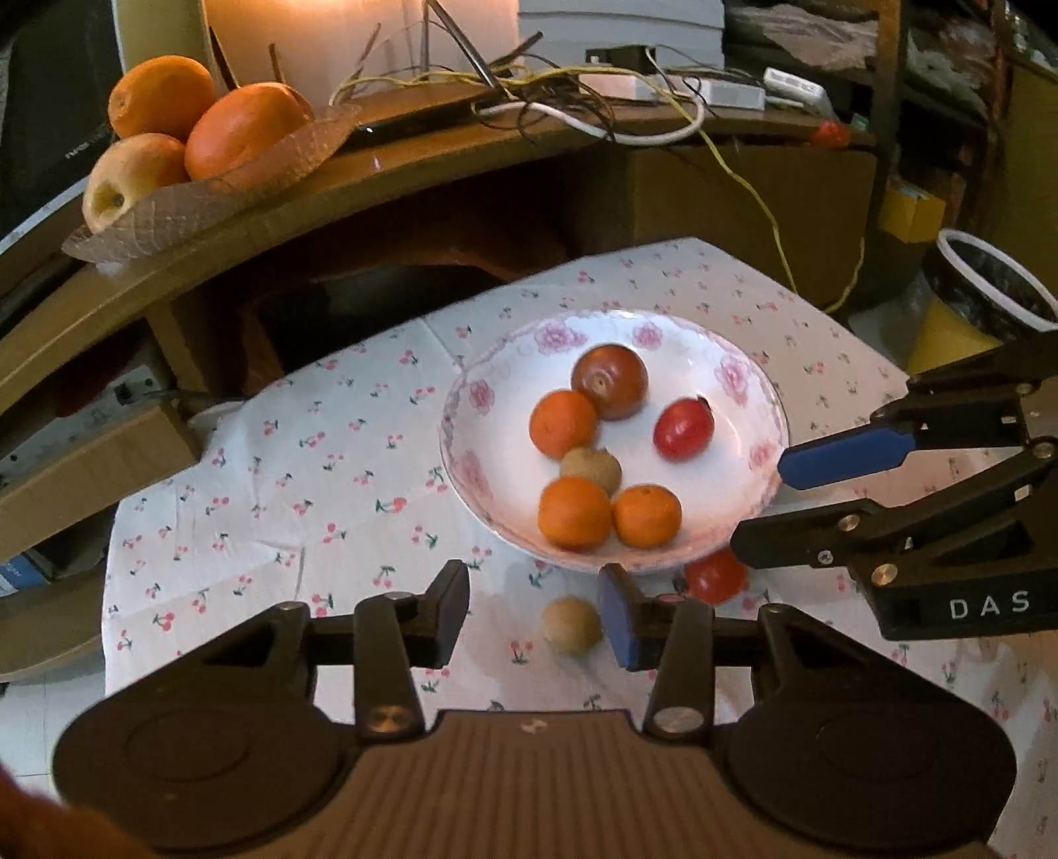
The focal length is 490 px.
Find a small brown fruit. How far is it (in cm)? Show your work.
Position in the image: (590, 468)
Edge pixels: (564, 456), (622, 478)
Apparent size = √((622 − 564)² + (478 − 456)²) = 62 px
Actual size ≈ 3.0 cm
Distance from the camera = focal length × actual size ÷ apparent size = 490 × 3.0 ÷ 62 = 23.7 cm
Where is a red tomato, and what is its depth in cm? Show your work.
Position in the image: (683, 429)
Edge pixels: (670, 403), (697, 456)
Apparent size = √((697 − 670)² + (456 − 403)²) = 59 px
Actual size ≈ 3.1 cm
Distance from the camera = focal length × actual size ÷ apparent size = 490 × 3.1 ÷ 59 = 25.7 cm
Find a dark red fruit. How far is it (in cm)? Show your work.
Position in the image: (609, 382)
Edge pixels: (586, 352), (639, 408)
Apparent size = √((639 − 586)² + (408 − 352)²) = 77 px
Actual size ≈ 4.2 cm
Distance from the camera = focal length × actual size ÷ apparent size = 490 × 4.2 ÷ 77 = 26.7 cm
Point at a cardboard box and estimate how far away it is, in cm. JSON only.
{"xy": [912, 211], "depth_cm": 72.6}
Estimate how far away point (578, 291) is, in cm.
37.8
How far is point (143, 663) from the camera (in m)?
0.195
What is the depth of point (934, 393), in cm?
14.2
